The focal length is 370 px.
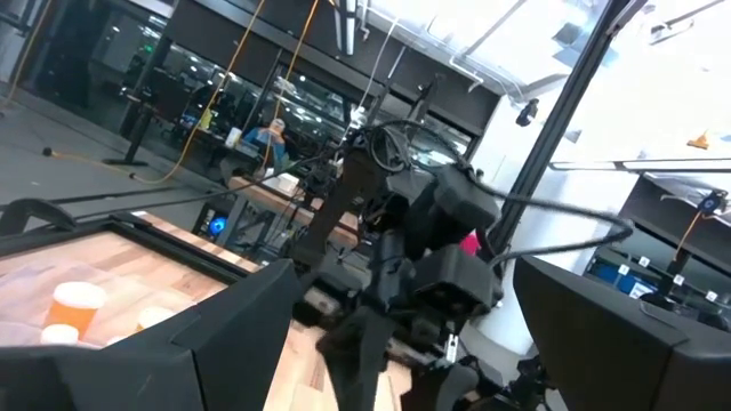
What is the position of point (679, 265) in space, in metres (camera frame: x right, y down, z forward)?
(3.899, 0.708, 4.609)

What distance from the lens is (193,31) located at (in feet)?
13.823

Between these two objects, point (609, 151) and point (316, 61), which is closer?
point (609, 151)

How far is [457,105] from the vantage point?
481.5cm

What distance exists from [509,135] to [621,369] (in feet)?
17.010

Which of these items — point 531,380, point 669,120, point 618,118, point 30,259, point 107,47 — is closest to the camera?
point 30,259

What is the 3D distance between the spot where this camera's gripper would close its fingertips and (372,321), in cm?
15.3

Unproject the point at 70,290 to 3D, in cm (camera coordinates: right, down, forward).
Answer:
(-32.7, 8.9, 40.0)

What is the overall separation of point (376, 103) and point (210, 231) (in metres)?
2.746

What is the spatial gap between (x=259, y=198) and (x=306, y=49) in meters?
2.982

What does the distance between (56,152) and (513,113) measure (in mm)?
5089

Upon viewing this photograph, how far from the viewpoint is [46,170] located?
3017 mm

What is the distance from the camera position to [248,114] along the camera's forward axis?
4.257 meters

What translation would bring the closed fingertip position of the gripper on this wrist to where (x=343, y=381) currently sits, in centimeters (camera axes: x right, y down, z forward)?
(-2.8, 9.9, 14.3)

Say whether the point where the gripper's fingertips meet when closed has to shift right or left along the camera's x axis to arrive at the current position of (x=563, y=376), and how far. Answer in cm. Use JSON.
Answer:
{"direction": "right", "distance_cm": 3.4}

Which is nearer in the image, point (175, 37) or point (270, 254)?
point (270, 254)

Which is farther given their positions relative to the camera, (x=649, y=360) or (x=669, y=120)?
(x=669, y=120)

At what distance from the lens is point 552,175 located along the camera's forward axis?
4.525m

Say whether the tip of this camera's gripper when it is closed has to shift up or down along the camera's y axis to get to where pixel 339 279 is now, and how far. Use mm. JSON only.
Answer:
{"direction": "down", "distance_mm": 29}

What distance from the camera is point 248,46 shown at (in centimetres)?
427.2

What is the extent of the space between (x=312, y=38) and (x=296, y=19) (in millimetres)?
267

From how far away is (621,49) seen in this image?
3035 millimetres

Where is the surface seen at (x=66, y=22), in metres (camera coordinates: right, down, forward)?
(-3.389, -2.096, 4.106)

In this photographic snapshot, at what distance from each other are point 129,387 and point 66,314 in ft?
1.491

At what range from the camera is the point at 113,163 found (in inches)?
153.63

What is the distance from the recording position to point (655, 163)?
317.8 centimetres

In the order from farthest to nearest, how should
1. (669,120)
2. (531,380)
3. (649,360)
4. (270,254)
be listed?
1. (669,120)
2. (270,254)
3. (531,380)
4. (649,360)
